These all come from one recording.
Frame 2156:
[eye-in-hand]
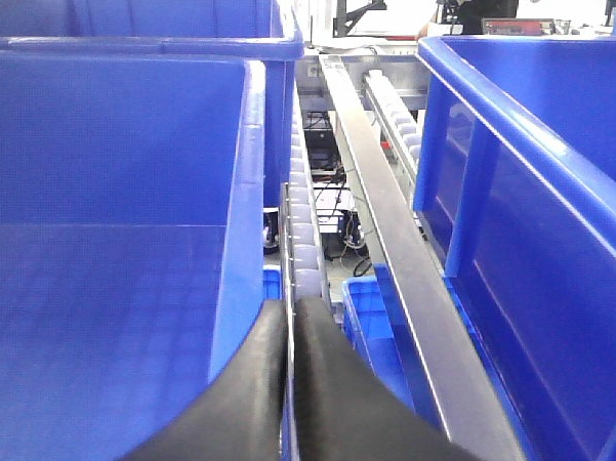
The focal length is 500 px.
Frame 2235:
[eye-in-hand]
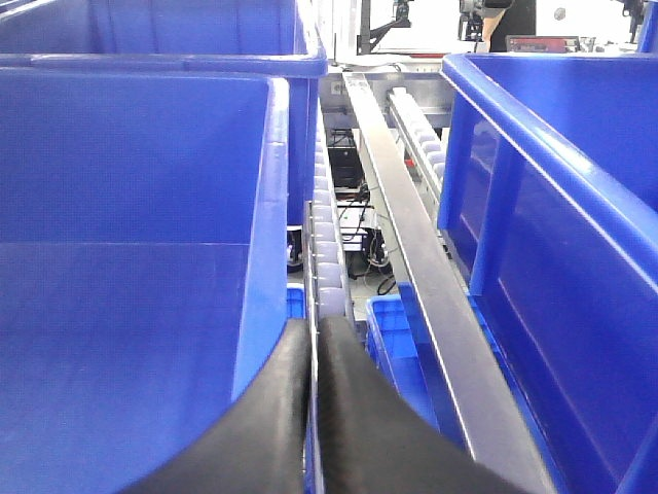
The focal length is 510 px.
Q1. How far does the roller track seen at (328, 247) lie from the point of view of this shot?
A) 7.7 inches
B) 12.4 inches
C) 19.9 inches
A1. C

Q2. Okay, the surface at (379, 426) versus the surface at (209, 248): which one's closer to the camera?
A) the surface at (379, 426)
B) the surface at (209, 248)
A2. A

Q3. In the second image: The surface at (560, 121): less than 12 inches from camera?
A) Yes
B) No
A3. B

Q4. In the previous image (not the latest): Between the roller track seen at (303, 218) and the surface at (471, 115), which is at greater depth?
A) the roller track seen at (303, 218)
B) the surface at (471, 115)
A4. A

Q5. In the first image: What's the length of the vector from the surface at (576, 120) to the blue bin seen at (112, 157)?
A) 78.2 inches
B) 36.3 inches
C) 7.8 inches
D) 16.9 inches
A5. D

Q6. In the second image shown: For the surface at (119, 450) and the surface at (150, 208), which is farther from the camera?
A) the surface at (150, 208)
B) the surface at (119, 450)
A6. A

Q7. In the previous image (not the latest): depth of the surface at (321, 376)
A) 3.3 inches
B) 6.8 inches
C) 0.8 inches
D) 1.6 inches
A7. A

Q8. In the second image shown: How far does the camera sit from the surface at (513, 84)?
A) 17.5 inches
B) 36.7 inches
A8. A

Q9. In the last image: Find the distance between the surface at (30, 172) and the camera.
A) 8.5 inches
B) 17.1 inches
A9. B

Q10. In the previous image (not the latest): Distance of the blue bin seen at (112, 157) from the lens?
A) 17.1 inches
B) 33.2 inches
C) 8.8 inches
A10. A

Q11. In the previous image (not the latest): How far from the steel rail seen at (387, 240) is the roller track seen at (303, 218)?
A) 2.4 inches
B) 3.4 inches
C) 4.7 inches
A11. C

